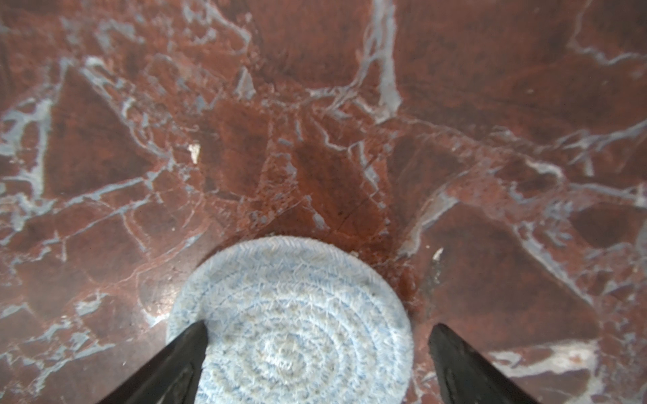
* **camera-to-marble table at pixel 315,104 distance:** 3.1 inches
* **camera-to-spot at 106,377 distance:** 4.3 inches
* **camera-to-spot at 393,322 distance:** 3.7 inches
* **camera-to-spot at 177,134 distance:** 3.2 inches
* **camera-to-spot at 280,231 distance:** 3.6 inches
* **camera-to-spot at 61,133 distance:** 3.2 inches
